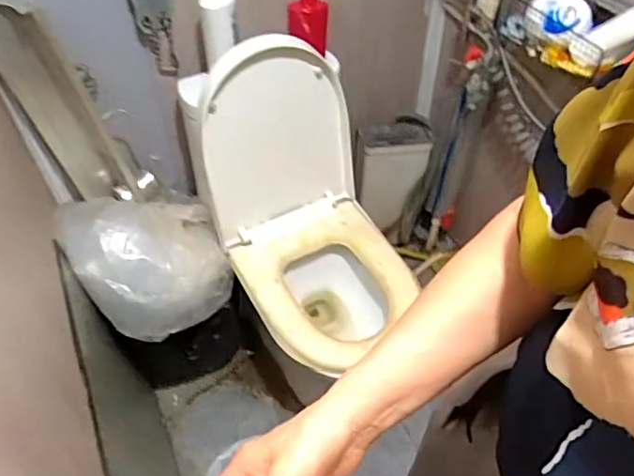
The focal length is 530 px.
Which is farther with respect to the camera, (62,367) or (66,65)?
(66,65)

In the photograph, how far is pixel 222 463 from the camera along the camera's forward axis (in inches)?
42.90

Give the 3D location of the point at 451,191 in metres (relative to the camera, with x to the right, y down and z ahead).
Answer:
(0.431, -0.148, 1.702)

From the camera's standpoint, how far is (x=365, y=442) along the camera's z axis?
16.32 inches

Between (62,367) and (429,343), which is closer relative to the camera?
(429,343)

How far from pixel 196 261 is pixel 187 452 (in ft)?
1.788

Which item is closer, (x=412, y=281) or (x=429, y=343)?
(x=429, y=343)

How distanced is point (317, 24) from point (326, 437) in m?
0.927

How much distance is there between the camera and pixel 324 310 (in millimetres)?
1443

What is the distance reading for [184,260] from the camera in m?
1.151

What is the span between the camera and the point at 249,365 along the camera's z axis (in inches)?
60.02

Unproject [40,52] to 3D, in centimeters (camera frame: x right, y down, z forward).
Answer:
(-52.9, -35.6, 100.6)

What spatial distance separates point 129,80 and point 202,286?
53.6cm

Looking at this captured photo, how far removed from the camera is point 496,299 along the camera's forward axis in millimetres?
409

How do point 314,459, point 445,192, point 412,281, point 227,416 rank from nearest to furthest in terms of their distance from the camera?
point 314,459 < point 412,281 < point 227,416 < point 445,192

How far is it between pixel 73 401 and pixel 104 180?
702 millimetres

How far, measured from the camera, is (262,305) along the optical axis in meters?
1.168

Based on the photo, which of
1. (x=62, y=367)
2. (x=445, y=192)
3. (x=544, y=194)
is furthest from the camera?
(x=445, y=192)

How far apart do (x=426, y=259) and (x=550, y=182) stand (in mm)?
1453

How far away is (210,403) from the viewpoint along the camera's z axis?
4.857 feet

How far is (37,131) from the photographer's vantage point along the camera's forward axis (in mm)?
1150

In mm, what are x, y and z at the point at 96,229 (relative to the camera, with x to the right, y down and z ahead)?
(-449, -18, 1089)

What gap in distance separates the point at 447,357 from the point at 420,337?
2.5cm
